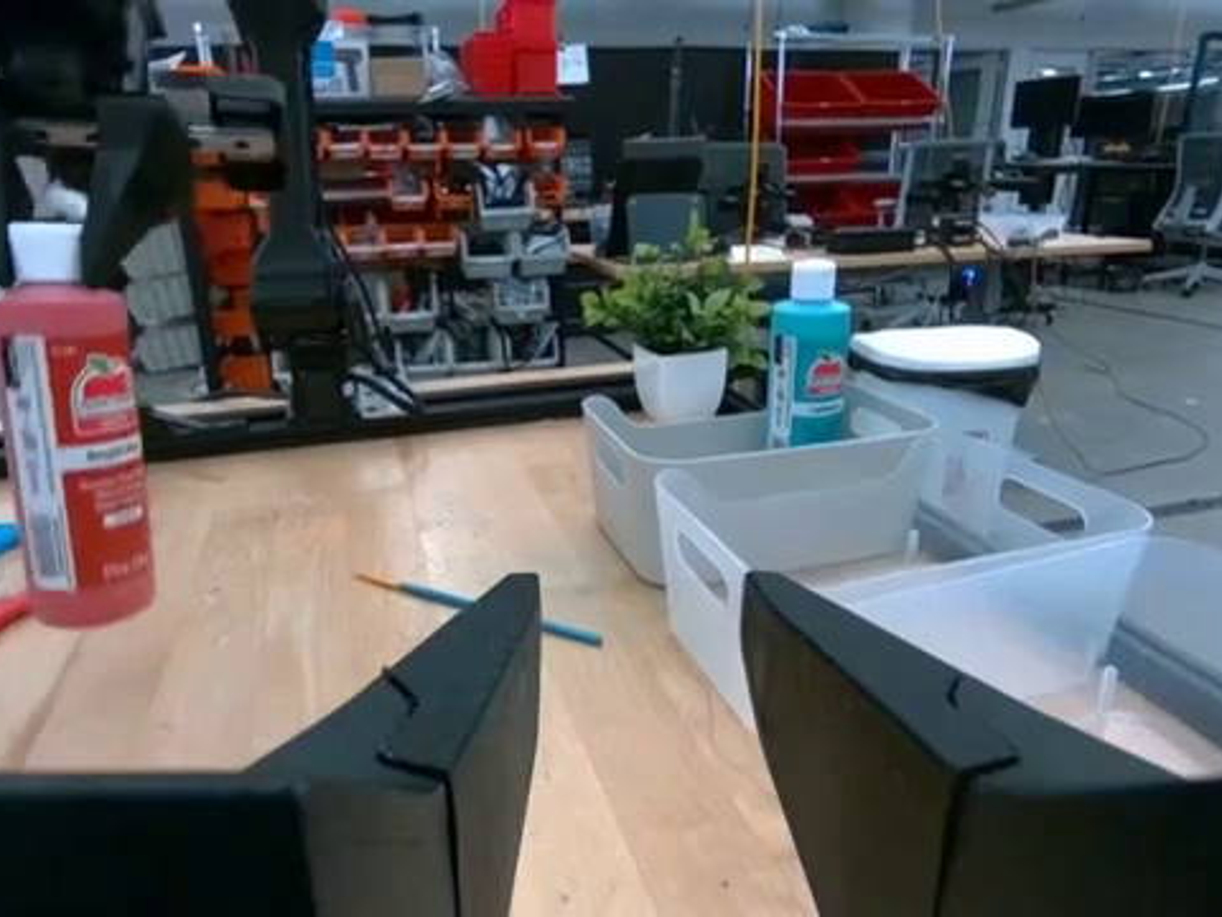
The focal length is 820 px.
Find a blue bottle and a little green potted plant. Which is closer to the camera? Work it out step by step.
Blue bottle: pixel (813, 322), depth: about 51.7 cm
Little green potted plant: pixel (683, 306), depth: about 72.1 cm
Compare the depths: 51.7 < 72.1
Closer to the camera: blue bottle
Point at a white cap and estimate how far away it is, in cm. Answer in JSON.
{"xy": [42, 240], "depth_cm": 31.0}
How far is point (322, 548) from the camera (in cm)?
54.3
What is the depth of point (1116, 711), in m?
0.36
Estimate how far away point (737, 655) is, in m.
0.36
